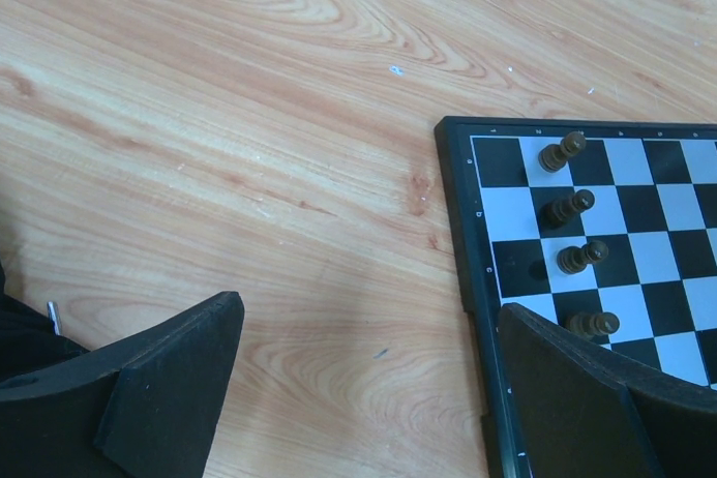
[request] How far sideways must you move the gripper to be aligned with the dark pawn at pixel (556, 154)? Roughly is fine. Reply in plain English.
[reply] About 106 mm right, I think.
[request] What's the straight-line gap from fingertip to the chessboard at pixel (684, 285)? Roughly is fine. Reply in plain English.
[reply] My estimate: 230 mm.
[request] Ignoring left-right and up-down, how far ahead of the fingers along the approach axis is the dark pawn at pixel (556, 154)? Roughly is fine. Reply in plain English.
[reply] The dark pawn at pixel (556, 154): 130 mm.
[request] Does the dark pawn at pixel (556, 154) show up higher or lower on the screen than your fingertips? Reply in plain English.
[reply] The dark pawn at pixel (556, 154) is higher in the photo.
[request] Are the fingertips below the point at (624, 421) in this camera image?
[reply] No.
